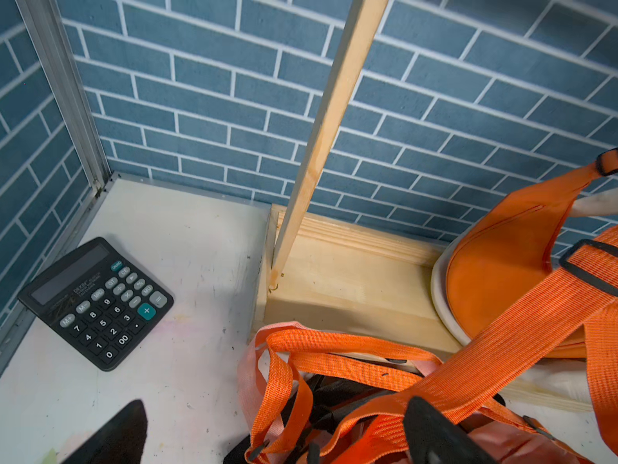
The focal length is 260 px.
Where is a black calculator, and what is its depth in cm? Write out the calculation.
Pixel: (92, 296)
Endpoints: (54, 263), (142, 338)
Apparent size = √((142 - 54)² + (338 - 263)²) = 116 px
Physical size ≈ 14.9 cm
Distance = focal length · physical size / apparent size = 260 · 14.9 / 116 = 33.4 cm
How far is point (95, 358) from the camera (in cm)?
31.4
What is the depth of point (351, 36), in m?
0.192
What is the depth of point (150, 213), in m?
0.473
